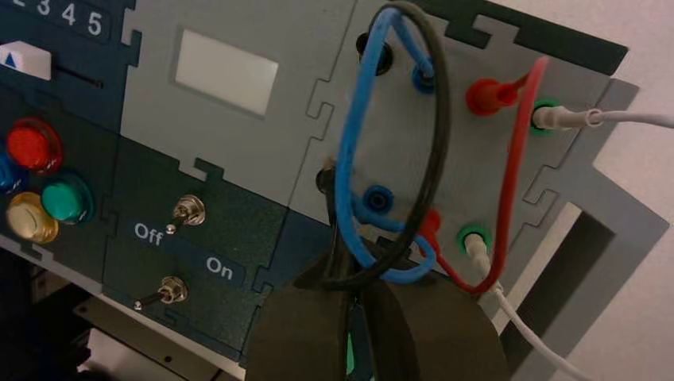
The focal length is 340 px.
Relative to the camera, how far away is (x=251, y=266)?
0.179 m

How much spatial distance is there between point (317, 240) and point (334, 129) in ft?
0.178

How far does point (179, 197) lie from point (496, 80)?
0.158m

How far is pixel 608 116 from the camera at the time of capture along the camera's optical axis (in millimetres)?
91

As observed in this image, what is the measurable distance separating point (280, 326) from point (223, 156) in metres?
0.112

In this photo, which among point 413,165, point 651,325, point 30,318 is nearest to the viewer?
point 413,165

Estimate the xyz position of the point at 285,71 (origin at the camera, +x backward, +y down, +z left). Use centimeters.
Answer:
(-14.7, -5.3, 2.0)

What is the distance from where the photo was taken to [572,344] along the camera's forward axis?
150 millimetres

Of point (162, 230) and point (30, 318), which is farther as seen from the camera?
point (30, 318)

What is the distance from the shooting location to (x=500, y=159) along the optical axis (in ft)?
0.446

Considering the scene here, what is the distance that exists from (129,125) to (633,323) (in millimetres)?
304

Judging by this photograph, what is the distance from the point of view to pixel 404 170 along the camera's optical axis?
0.480 feet

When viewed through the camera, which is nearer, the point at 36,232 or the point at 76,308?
the point at 36,232

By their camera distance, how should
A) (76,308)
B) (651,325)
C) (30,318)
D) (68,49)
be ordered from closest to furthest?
(68,49) < (651,325) < (30,318) < (76,308)

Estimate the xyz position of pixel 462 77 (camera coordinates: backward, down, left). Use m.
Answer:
(-0.131, -0.045, -0.051)

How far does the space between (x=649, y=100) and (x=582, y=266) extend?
70mm

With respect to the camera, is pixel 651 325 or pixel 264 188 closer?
pixel 264 188

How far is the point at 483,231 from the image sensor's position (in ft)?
0.473

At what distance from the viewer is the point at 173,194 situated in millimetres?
178

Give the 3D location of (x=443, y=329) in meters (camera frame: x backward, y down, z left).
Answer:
(-0.071, 0.029, -0.024)

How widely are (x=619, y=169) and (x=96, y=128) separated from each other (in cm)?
26.6

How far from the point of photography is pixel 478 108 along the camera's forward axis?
0.422 feet

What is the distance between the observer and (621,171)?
0.163 metres
